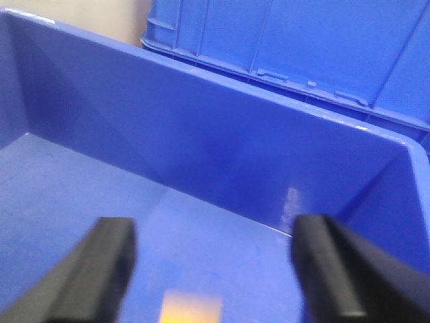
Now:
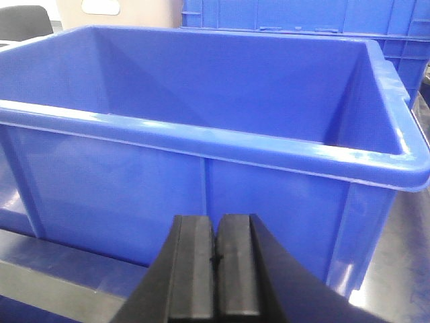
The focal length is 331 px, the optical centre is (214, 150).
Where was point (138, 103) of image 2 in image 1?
[69, 130]
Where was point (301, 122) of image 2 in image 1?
[287, 213]
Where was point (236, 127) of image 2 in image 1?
[200, 195]
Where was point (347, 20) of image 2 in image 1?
[385, 93]
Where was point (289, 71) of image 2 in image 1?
[286, 152]
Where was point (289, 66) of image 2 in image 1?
[289, 145]
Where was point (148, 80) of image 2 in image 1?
[85, 107]
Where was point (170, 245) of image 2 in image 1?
on the gripper
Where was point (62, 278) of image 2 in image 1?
out of view
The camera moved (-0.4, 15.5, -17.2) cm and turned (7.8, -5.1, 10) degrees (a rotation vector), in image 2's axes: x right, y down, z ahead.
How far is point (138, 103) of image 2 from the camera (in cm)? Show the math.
Match in image 1: (69, 130)
Lens distortion: small
Without the rotation = (69, 130) rotated by (-7.8, 5.1, -10) degrees = (105, 197)
Shift in y = 197 - 103 = 94 px
Pixels from centre = 197 - 150 = 47 px
Depth = (focal length · move down - pixels from centre · move ahead) / shift = (331 · 15.5 - 47 · (-17.2)) / 94 = (5130.5 - (-808.4)) / 94 = 5938.9 / 94 = 63.2 cm
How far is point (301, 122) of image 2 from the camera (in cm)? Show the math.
Match in image 1: (287, 213)
Lens distortion: small
Without the rotation = (287, 213) rotated by (-7.8, 5.1, -10) degrees = (336, 246)
Shift in y = 246 - 122 = 124 px
Pixels from centre = 246 - 150 = 96 px
Depth = (focal length · move down - pixels from centre · move ahead) / shift = (331 · 15.5 - 96 · (-17.2)) / 124 = (5130.5 - (-1651.2)) / 124 = 6781.7 / 124 = 54.7 cm
